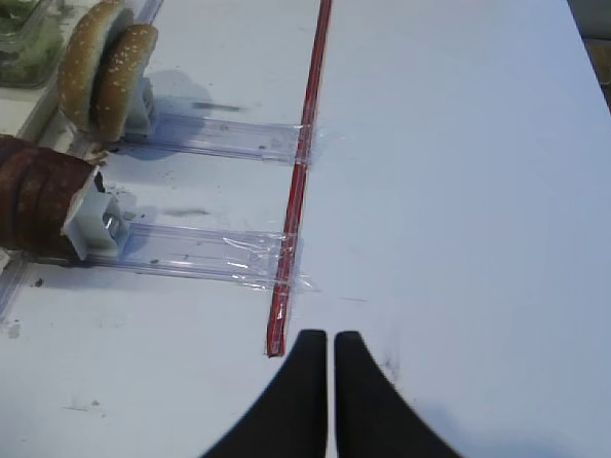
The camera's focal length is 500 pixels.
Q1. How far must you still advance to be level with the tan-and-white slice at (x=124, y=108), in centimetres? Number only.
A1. 23.8

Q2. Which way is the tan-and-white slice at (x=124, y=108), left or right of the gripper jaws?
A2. left

